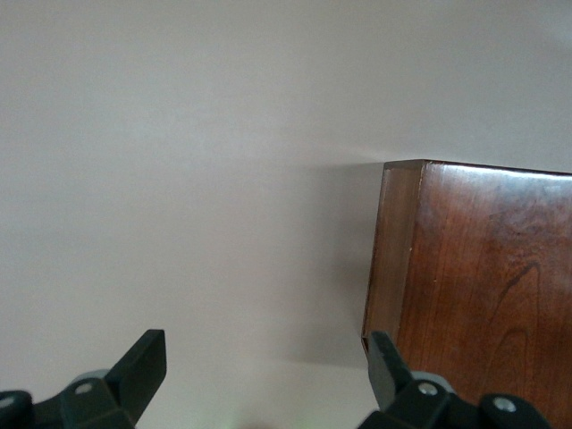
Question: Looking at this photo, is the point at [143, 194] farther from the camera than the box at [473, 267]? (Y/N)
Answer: Y

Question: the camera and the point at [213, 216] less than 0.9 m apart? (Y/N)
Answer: Y

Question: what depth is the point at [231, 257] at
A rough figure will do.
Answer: 0.67 m

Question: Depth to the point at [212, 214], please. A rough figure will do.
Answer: 0.66 m

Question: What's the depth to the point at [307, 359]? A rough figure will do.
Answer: 0.70 m

